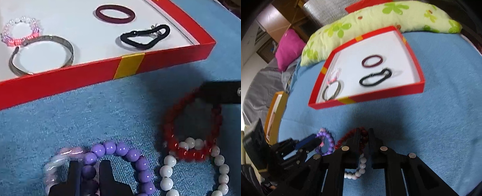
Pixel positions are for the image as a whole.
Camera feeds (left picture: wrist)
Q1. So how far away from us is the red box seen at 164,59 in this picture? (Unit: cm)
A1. Maybe 21.4 cm.

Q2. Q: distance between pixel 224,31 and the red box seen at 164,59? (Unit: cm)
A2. 25.5 cm or so.

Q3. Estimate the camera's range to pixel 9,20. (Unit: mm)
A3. Approximately 227 mm.

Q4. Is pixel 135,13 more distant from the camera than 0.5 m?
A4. No

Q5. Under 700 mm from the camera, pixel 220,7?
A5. Yes

